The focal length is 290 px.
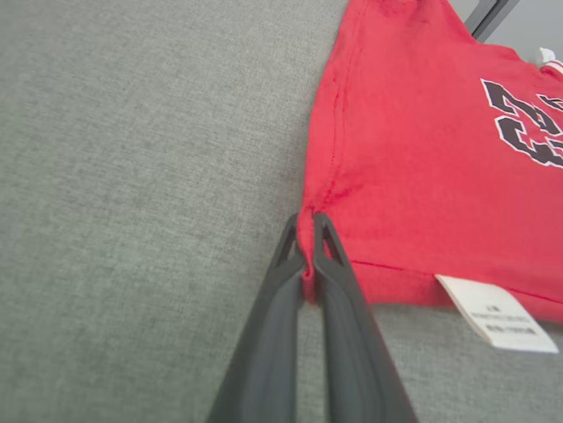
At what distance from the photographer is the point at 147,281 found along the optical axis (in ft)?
0.382

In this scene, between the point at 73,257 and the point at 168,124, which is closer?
the point at 73,257

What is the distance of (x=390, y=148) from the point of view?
0.551 feet

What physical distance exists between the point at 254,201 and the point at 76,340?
8.2cm

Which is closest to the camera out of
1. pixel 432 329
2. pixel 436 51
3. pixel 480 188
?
pixel 432 329

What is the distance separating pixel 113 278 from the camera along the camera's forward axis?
4.52 inches

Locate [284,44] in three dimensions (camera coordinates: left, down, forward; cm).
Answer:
(-0.2, -11.7, 19.8)

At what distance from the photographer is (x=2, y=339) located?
0.103 m

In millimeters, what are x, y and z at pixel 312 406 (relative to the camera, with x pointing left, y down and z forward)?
(-12, 74, 110)

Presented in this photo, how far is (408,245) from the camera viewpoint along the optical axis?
13.8 centimetres

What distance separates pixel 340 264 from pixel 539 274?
14.0 centimetres

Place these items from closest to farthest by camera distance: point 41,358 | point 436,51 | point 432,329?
1. point 41,358
2. point 432,329
3. point 436,51

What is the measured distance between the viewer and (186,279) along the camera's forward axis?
0.119m

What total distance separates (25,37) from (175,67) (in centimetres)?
8.0

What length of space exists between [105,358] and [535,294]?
7.90 inches

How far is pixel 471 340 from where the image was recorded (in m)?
0.130

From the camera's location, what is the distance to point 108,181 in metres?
0.130

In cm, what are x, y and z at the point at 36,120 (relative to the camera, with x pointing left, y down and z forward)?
(11.1, -4.1, 13.7)

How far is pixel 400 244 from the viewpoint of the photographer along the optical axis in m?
0.137

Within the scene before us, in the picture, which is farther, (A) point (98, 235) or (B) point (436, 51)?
(B) point (436, 51)

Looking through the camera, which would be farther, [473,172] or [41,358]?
[473,172]

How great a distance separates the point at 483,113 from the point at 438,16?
5.14 inches

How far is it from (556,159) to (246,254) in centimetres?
25.0
